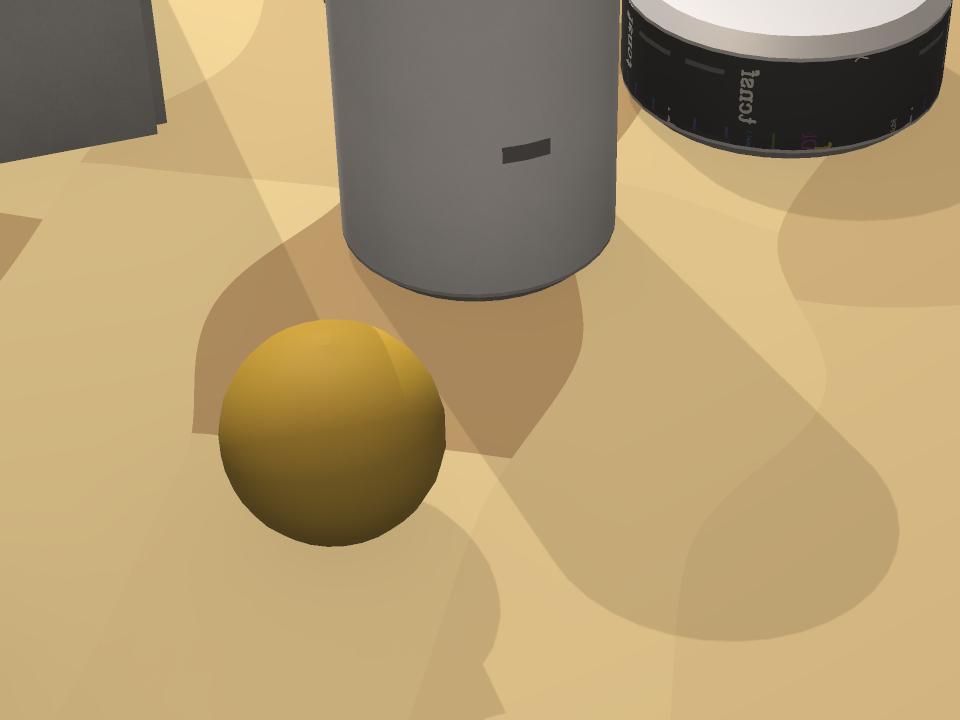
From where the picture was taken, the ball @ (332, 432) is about 39 cm away.
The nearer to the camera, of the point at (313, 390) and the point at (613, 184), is the point at (313, 390).
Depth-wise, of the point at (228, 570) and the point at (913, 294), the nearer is the point at (228, 570).
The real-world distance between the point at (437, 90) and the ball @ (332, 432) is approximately 9 cm.
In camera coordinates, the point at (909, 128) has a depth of 54 cm.
